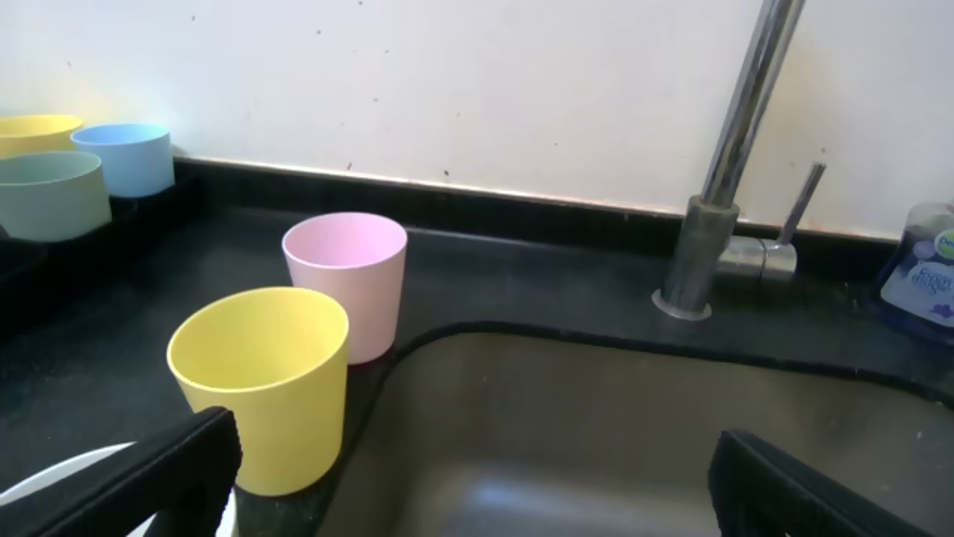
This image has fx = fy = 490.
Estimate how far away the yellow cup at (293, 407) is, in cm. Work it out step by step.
Physical span ~ 9.8 cm
Edges: (233, 296), (327, 468)
Span in pixels = sqrt((327 - 233)**2 + (468 - 296)**2) = 196 px
Distance = focal length * physical span / span in pixels = 490 * 9.8 / 196 = 24.5 cm
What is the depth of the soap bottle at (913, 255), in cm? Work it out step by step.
Physical span ~ 10.9 cm
Edges: (913, 208), (913, 331)
Span in pixels = 331 - 208 = 123 px
Distance = focal length * physical span / span in pixels = 490 * 10.9 / 123 = 43.4 cm
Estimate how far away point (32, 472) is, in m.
0.243
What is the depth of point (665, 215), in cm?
46.2
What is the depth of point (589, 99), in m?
0.431
